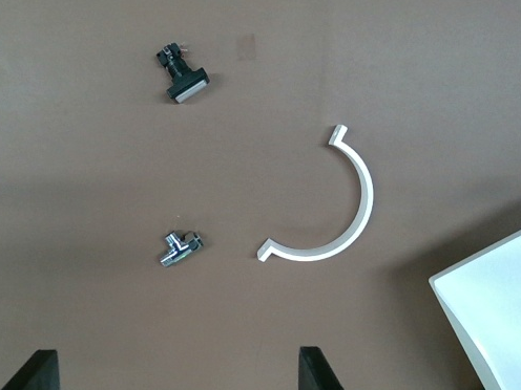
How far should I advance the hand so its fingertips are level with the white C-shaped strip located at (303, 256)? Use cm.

35.2 cm.

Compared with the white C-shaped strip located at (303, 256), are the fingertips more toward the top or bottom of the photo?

Bottom.

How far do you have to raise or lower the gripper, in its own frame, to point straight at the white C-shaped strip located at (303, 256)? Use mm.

36 mm down.

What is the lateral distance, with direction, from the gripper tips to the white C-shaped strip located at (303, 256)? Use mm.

132 mm right.

